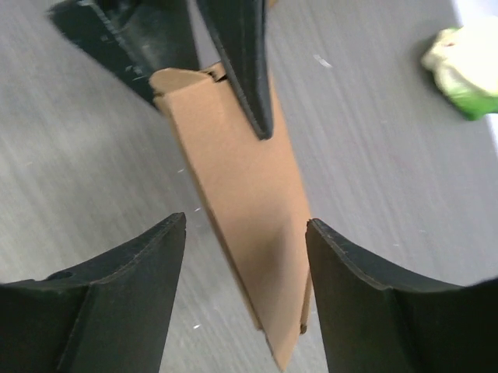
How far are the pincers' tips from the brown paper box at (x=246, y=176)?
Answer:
30 millimetres
